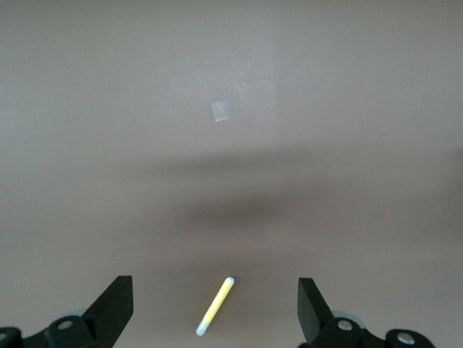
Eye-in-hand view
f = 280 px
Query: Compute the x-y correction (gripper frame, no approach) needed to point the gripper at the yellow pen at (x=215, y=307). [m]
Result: left 0.025 metres, then down 0.207 metres
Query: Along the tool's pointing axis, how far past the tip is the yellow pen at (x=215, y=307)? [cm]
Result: roughly 33.5 centimetres
